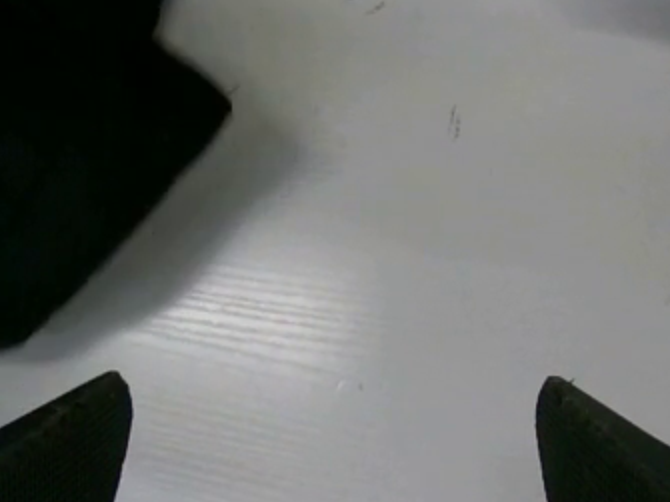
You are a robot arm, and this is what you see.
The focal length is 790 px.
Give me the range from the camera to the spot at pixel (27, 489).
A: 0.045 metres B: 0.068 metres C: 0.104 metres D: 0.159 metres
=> C
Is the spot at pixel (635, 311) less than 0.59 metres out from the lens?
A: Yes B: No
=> A
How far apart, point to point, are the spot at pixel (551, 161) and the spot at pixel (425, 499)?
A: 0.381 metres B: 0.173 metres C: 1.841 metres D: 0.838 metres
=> B
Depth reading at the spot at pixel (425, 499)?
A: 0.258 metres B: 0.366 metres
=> B
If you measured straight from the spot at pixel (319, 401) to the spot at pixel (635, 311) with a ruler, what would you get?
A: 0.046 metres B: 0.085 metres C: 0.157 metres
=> C
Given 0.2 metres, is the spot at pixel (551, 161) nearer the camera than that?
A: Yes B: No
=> B
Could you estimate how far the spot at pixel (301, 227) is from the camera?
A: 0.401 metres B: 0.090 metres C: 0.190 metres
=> A
